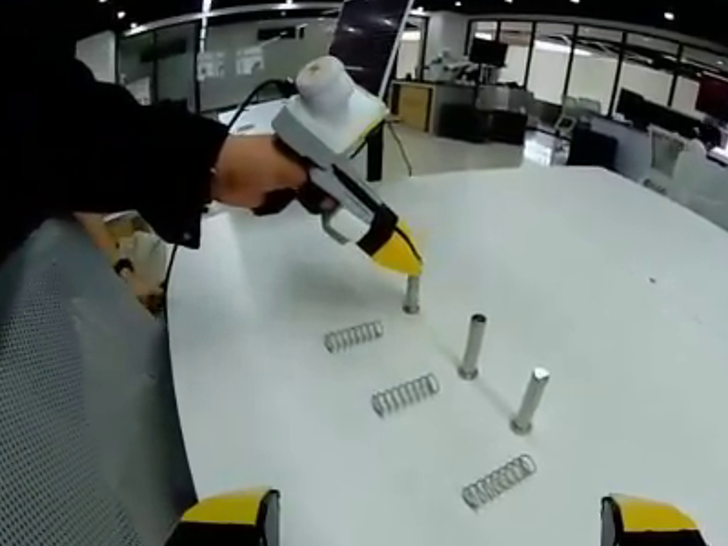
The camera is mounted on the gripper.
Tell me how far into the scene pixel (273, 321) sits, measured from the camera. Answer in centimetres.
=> About 37.3 centimetres.
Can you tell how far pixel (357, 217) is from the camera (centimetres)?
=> About 30.9 centimetres from the camera.
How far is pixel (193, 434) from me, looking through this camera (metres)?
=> It's roughly 0.257 metres from the lens.
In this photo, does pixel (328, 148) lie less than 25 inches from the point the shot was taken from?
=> yes
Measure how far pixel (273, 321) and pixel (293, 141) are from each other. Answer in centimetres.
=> Roughly 17.4 centimetres in a straight line.
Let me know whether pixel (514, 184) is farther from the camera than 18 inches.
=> yes
